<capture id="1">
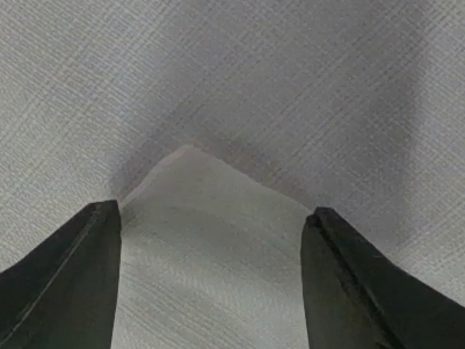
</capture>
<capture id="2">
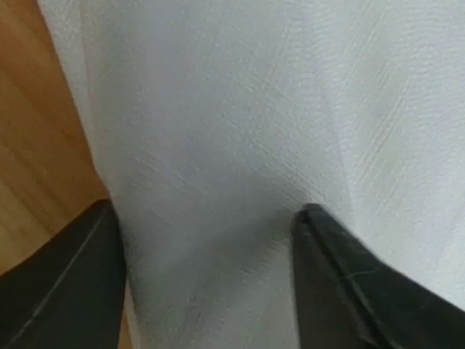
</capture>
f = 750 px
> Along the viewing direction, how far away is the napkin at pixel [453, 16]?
around 18.0 cm
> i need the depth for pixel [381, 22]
around 16.9 cm
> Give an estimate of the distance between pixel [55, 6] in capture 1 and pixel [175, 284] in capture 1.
around 6.5 cm
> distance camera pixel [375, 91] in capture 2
around 17.1 cm
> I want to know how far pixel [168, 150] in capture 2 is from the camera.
around 14.2 cm
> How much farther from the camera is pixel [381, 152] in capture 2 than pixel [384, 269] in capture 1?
6.8 cm
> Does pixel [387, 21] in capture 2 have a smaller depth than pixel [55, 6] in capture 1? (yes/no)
no
